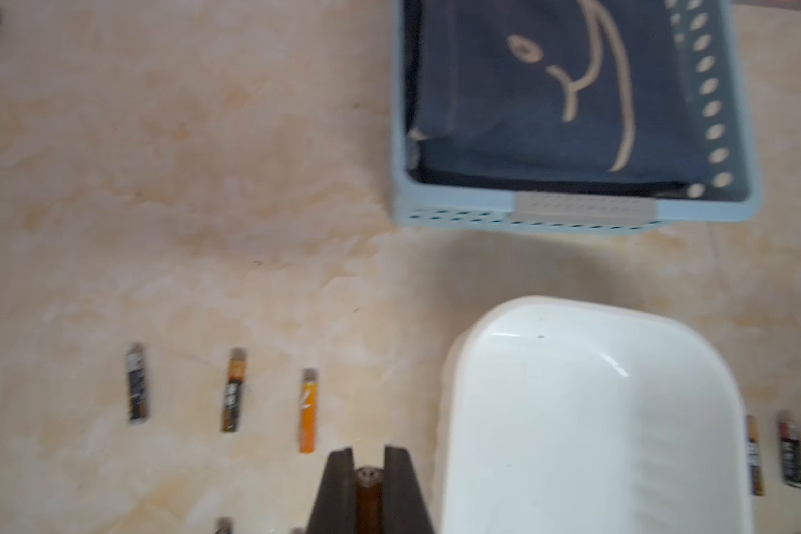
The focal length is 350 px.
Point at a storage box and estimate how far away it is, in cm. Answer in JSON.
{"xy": [588, 448], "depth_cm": 24.6}
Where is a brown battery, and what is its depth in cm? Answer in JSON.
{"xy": [368, 503], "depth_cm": 7.7}
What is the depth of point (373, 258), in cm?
26.1
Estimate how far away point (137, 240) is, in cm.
25.0
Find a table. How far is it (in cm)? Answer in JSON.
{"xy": [132, 233], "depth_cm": 25.1}
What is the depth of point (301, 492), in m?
0.23
